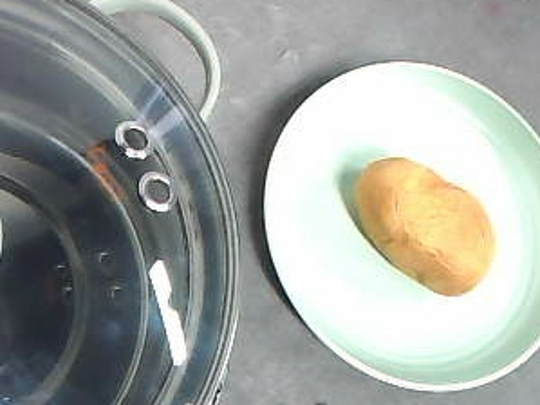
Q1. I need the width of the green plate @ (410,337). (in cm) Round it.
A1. About 20 cm.

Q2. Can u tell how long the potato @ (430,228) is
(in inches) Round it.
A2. 4 in.

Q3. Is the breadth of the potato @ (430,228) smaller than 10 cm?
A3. yep

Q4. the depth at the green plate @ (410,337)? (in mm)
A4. The camera is 493 mm from the green plate @ (410,337).

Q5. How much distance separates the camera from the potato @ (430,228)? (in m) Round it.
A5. 0.46 m or so.

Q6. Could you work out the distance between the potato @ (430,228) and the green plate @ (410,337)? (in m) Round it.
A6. Straight line: 0.07 m.

